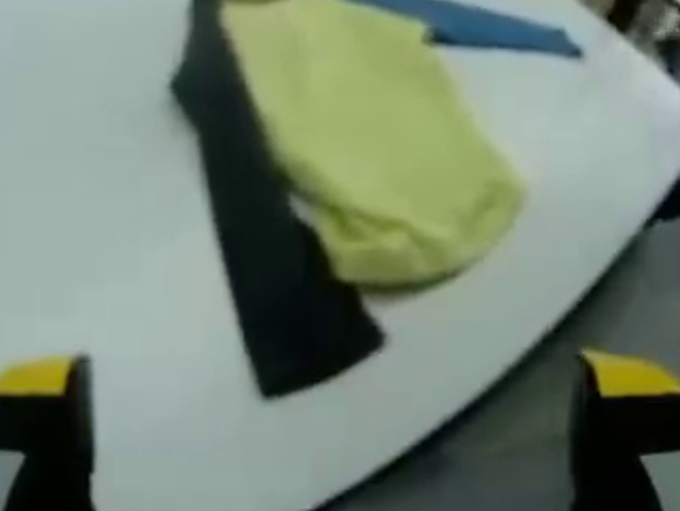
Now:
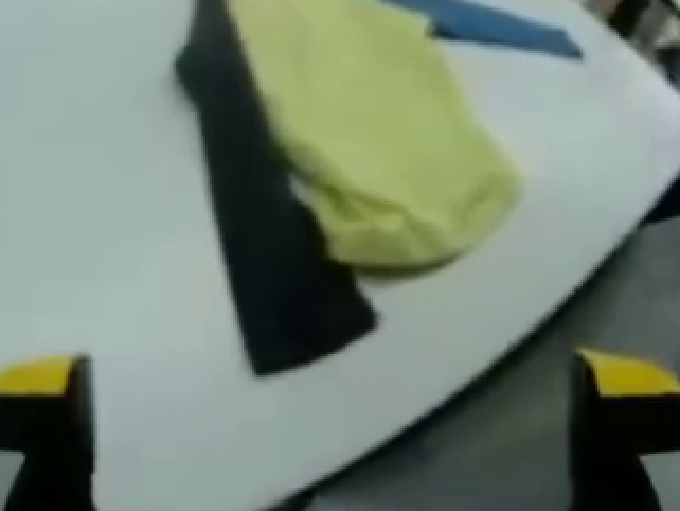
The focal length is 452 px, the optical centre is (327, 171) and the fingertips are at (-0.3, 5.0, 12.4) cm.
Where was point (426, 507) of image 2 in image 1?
out of view
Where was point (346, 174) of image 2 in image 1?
[346, 192]
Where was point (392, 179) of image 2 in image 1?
[393, 194]
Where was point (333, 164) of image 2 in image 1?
[333, 182]
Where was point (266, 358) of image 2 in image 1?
[273, 380]
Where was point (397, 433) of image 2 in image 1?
[406, 450]
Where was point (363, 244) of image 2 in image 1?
[367, 263]
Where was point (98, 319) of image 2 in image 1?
[99, 328]
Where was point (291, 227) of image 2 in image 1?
[294, 247]
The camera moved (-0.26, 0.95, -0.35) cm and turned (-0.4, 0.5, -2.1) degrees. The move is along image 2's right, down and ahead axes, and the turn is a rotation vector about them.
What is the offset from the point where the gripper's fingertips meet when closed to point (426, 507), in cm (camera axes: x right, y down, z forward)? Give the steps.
Match in image 1: out of view, so can't triangulate
Depth ~ 19.5 cm
Right of the camera ~ 5.5 cm
Down from the camera ~ 18.6 cm
From the fingertips = (right, down, depth) - fingertips = (5.5, 18.6, 19.5) - (-0.3, 5.0, 12.4) = (5.8, 13.6, 7.1) cm
If I closed now, would that point be between the fingertips? no
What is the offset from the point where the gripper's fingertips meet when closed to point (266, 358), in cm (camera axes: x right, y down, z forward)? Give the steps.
Match in image 1: (273, 380)
Lens distortion: too large to triangulate
Depth ~ 24.3 cm
Right of the camera ~ -3.5 cm
Down from the camera ~ 10.8 cm
From the fingertips = (right, down, depth) - fingertips = (-3.5, 10.8, 24.3) - (-0.3, 5.0, 12.4) = (-3.2, 5.8, 11.9) cm
If I closed now, would that point be between the fingertips? no
